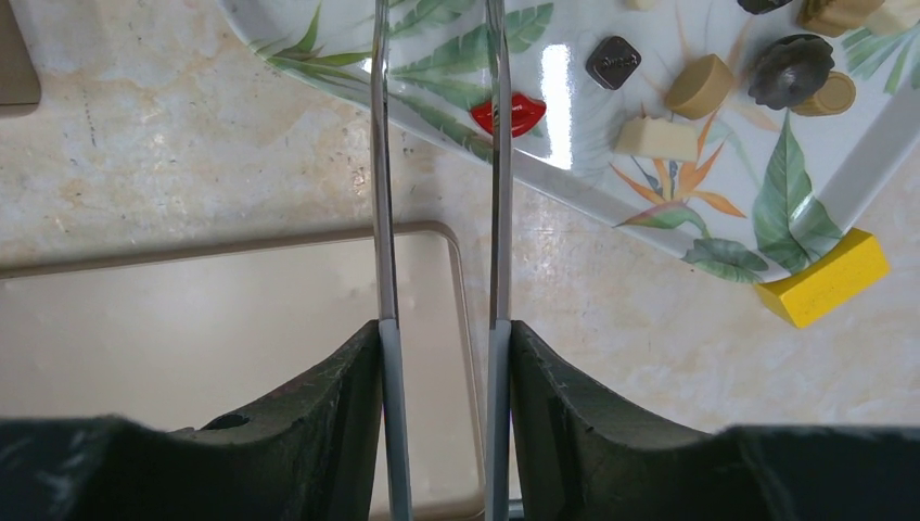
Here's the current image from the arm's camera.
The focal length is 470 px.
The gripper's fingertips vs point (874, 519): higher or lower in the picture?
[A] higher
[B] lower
A
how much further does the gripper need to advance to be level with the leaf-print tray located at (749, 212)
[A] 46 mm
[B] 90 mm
B
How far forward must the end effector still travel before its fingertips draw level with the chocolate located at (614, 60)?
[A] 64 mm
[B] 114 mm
B
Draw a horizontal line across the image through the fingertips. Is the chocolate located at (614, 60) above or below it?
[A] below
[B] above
B
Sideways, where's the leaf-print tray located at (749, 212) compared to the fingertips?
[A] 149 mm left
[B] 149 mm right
B
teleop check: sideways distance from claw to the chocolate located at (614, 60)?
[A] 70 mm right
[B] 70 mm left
A
